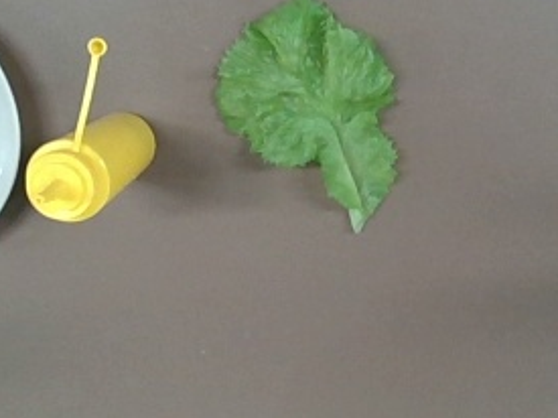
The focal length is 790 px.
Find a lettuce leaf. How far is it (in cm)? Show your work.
Location: (305, 82)
Opposite edges: (240, 37), (394, 159)
Span in the image = √((394 - 240)² + (159 - 37)²) = 196 px
Actual span ≈ 14.1 cm
Distance = focal length · actual span / span in the image = 790 · 14.1 / 196 = 56.8 cm
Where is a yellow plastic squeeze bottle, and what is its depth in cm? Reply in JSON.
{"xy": [80, 171], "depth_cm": 42.7}
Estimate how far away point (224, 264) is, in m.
0.600
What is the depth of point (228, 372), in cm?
62.0
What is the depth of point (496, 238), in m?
0.596
